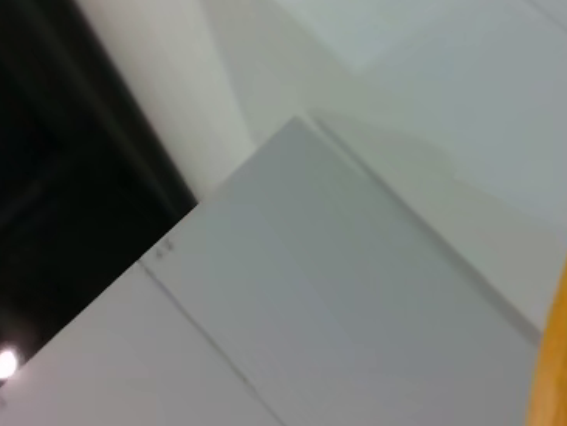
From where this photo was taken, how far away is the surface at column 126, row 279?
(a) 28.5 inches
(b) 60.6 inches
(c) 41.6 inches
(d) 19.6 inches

(b)

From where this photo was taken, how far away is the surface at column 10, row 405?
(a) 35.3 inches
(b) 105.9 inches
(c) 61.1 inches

(c)

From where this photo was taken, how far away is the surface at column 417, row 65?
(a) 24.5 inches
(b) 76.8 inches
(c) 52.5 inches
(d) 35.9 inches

(d)

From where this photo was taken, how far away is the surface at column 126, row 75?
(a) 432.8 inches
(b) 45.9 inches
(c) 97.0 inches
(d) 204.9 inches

(c)

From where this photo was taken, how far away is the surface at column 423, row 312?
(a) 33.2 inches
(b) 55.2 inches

(b)

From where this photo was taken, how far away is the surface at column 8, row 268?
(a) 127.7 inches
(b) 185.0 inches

(b)

